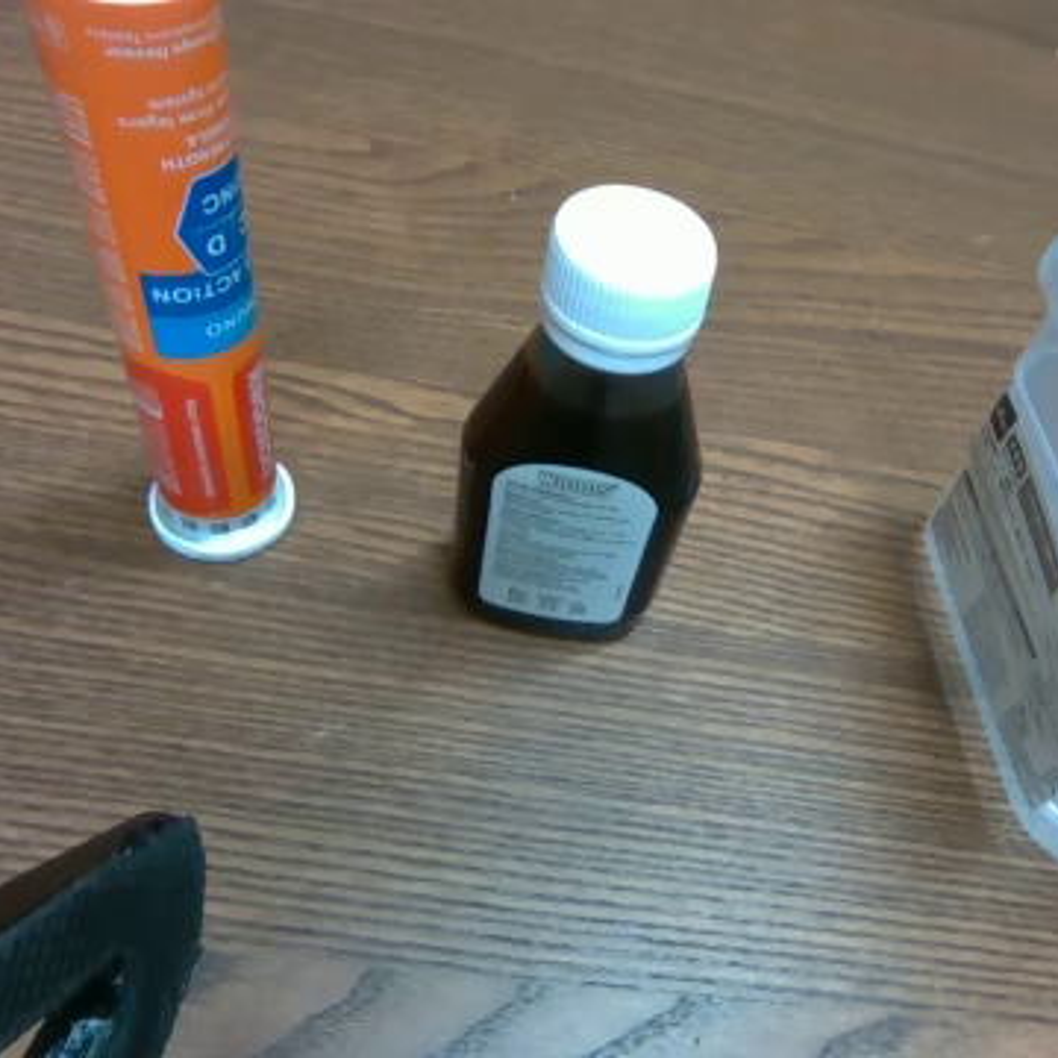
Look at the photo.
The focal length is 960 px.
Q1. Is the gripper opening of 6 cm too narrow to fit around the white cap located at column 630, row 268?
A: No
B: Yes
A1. A

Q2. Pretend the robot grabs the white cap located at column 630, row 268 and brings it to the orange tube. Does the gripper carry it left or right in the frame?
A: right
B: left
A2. B

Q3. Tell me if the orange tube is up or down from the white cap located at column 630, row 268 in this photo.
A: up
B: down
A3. A

